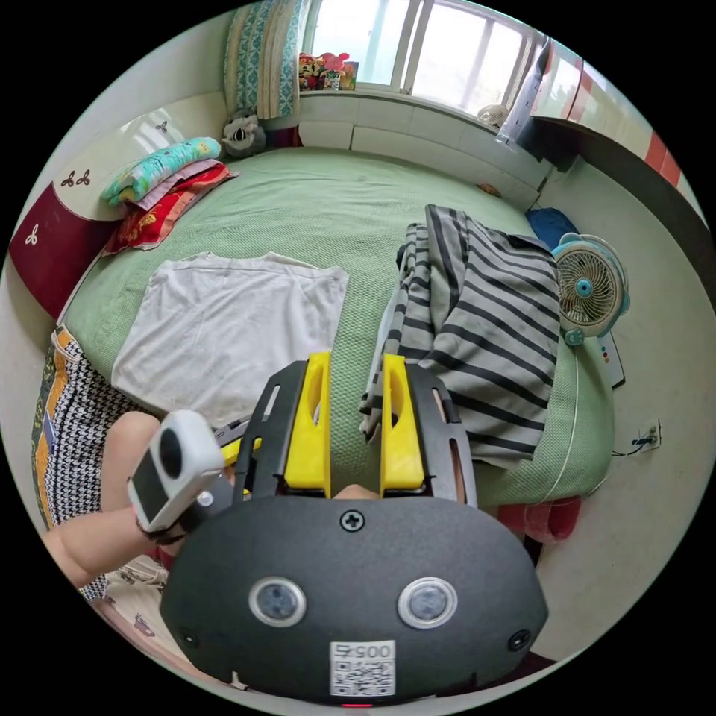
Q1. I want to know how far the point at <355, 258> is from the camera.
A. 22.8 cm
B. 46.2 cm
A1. B

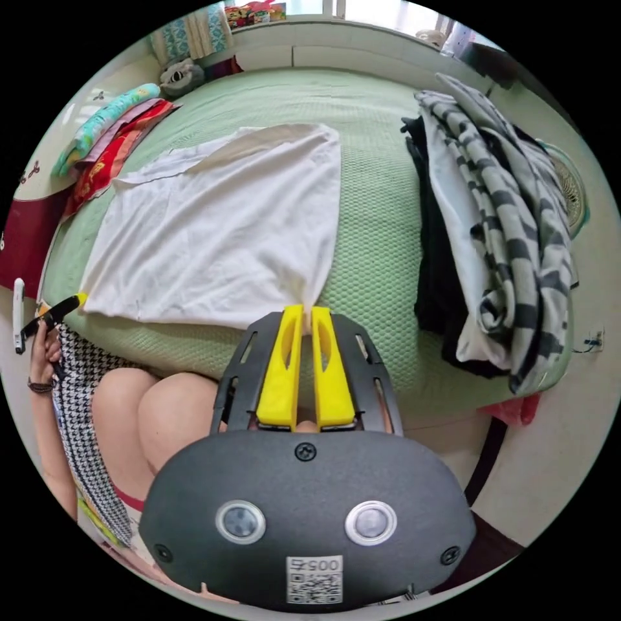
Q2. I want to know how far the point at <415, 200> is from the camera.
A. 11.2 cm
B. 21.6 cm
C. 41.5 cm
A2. B

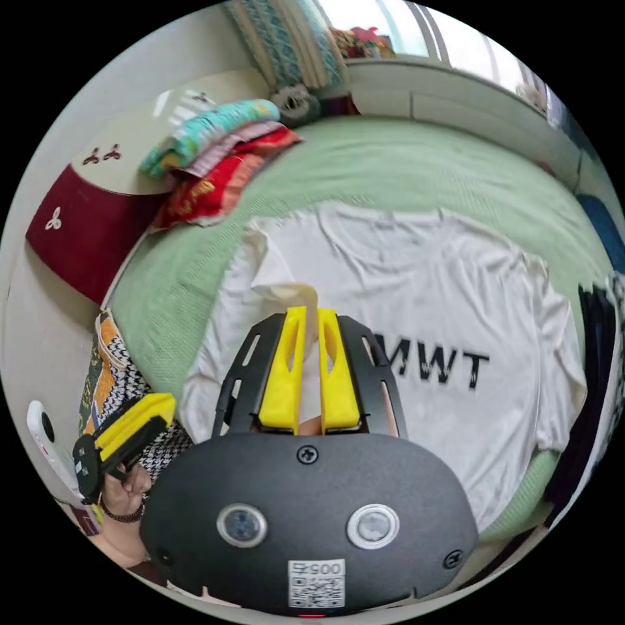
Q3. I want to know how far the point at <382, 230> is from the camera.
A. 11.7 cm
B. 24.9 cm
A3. B

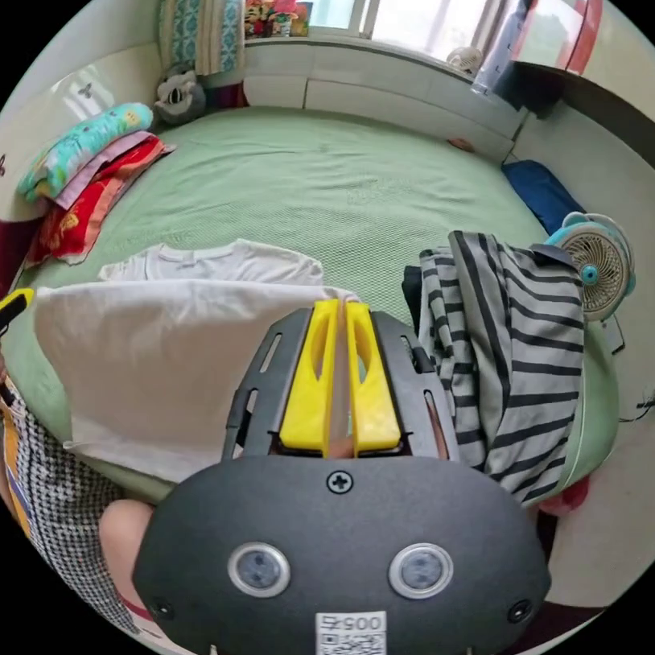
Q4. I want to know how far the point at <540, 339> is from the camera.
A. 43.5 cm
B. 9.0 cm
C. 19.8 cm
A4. C

